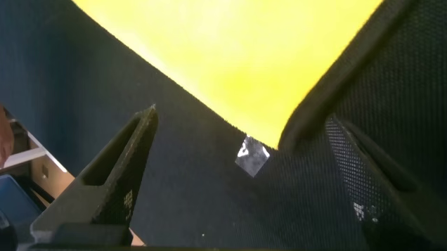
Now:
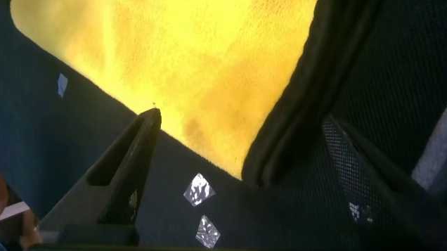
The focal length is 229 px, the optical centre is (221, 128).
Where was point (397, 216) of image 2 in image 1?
on the gripper
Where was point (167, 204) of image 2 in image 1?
[201, 123]
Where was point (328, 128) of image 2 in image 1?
on the gripper
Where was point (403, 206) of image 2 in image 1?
on the gripper
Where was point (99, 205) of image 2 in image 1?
on the gripper
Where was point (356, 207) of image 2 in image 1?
on the gripper
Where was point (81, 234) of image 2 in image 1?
on the gripper
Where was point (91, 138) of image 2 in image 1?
[104, 49]
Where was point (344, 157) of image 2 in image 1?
on the gripper
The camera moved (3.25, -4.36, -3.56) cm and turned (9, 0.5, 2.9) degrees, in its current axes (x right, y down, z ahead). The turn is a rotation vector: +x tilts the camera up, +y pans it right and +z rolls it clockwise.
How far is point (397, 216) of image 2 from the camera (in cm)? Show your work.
Same point in image 1: it moves with the camera, so can't triangulate
Depth by eye: about 7.1 cm
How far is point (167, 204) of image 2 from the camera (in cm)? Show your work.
Same point in image 1: (201, 123)
Lens distortion: small
Without the rotation = (201, 123) rotated by (-9, -0.5, -2.9) degrees = (199, 160)
Parallax in y = 160 - 204 = -44 px
Pixels from centre = 160 - 128 = 32 px
Depth = (focal length * move down - pixels from centre * move ahead) / parallax = (229 * (-4.36) - 32 * (-3.56)) / (-44) = (-998.44 - (-113.92)) / (-44) = -884.52 / (-44) = 20.1 cm
